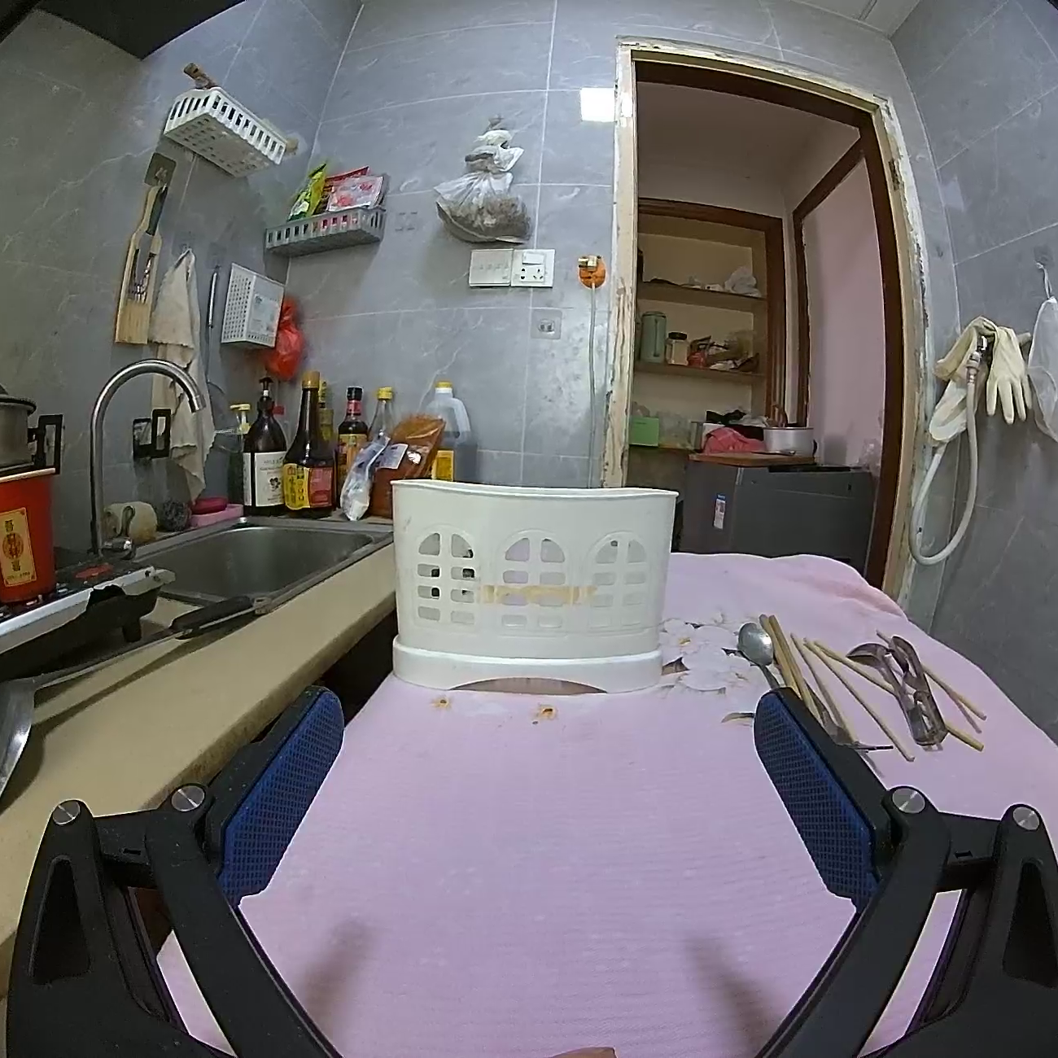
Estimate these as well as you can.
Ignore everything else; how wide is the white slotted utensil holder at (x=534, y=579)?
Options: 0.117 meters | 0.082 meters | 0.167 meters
0.117 meters
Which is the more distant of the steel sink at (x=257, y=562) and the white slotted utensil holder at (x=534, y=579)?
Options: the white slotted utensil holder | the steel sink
the steel sink
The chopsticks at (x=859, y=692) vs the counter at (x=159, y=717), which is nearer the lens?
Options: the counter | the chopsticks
the counter
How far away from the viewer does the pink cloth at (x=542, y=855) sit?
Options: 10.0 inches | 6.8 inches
6.8 inches
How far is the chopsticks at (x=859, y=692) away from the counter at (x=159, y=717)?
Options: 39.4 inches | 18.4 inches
18.4 inches
